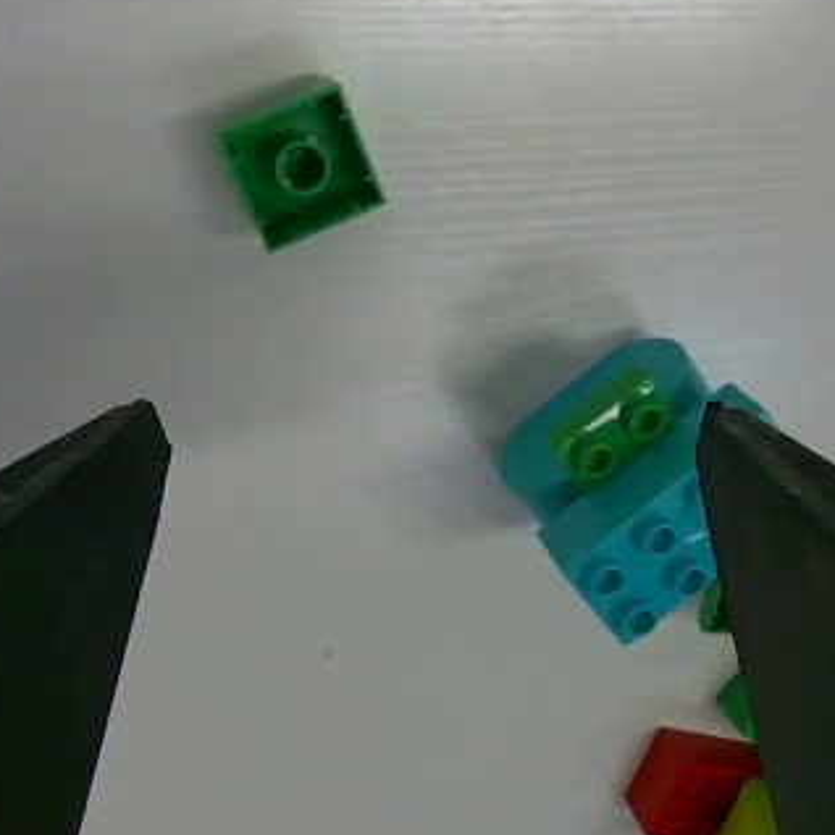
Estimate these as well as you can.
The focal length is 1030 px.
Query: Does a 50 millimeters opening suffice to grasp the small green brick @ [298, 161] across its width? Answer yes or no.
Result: yes
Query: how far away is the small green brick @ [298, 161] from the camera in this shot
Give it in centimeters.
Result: Looks like 24.9 centimeters.
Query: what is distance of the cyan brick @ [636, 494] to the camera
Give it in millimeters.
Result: It's about 251 millimeters away.
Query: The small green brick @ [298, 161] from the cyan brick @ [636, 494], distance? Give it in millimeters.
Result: Estimated: 115 millimeters.
